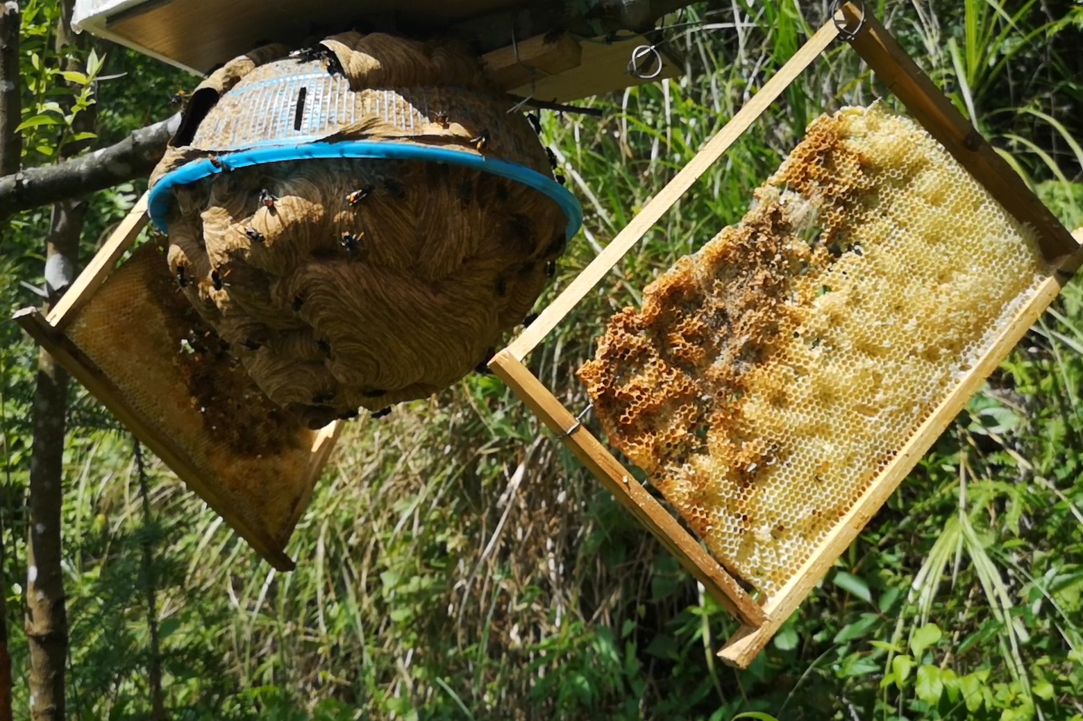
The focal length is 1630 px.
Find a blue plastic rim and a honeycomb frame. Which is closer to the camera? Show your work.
Blue plastic rim: at (359, 150), depth ≈ 138.3 cm
Honeycomb frame: at (164, 438), depth ≈ 173.2 cm
Depths: 138.3 < 173.2
Closer: blue plastic rim
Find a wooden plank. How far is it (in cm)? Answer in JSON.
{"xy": [670, 194], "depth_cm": 135.2}
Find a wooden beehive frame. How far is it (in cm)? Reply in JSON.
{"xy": [126, 411], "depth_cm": 170.3}
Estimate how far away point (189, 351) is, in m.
1.826
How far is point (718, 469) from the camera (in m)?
1.363
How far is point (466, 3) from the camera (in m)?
1.503
